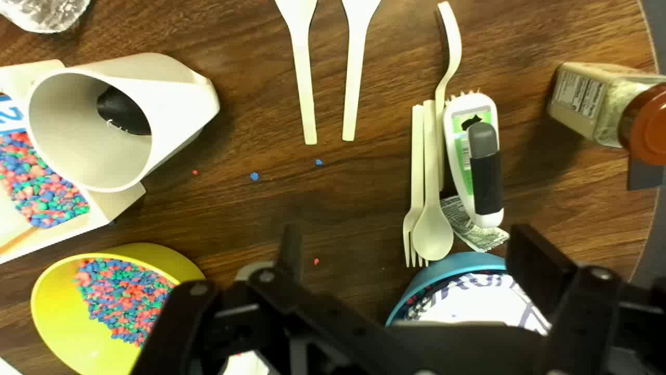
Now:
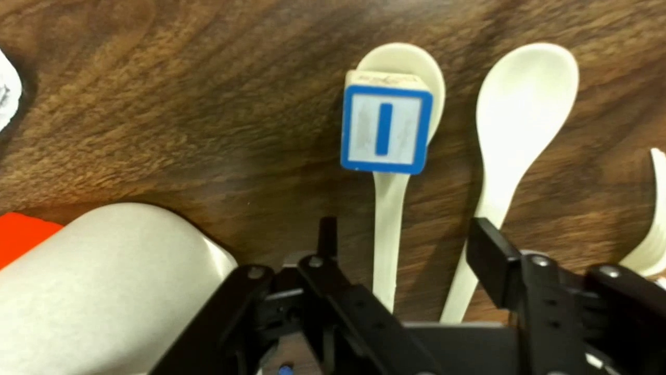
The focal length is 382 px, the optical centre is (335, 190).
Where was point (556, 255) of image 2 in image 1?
[404, 79]
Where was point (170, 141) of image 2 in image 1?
[173, 18]
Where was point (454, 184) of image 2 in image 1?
[336, 34]
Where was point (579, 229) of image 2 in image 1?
[414, 59]
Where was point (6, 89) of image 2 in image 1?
out of view
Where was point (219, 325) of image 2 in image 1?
on the gripper
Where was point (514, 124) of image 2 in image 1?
out of view
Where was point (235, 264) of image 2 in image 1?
[216, 98]
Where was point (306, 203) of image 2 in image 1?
[253, 53]
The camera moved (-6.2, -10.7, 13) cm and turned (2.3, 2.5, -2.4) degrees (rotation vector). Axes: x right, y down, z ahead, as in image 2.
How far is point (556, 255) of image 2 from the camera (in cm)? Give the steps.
In image 1: (404, 79)
Lens distortion: small
Without the rotation = (404, 79) rotated by (-2.3, -2.5, 2.4) degrees = (390, 99)
Disparity in x = 390 - 556 = -166 px
Pixels from centre = 390 - 335 = 55 px
Depth = (focal length * move right - pixels from centre * move ahead) / disparity = (382 * (-6.2) - 55 * 13) / (-166) = (-2368.4 - 715) / (-166) = -3083.4 / (-166) = 18.6 cm
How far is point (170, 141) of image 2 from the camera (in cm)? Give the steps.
In image 1: (173, 18)
Lens distortion: small
Without the rotation = (173, 18) rotated by (-2.3, -2.5, 2.4) degrees = (163, 26)
Disparity in y = 26 - 141 = -115 px
Pixels from centre = 26 - 190 = -164 px
Depth = (focal length * move down - pixels from centre * move ahead) / disparity = (382 * (-10.7) - (-164) * 13) / (-115) = (-4087.4 - (-2132)) / (-115) = -1955.4 / (-115) = 17.0 cm
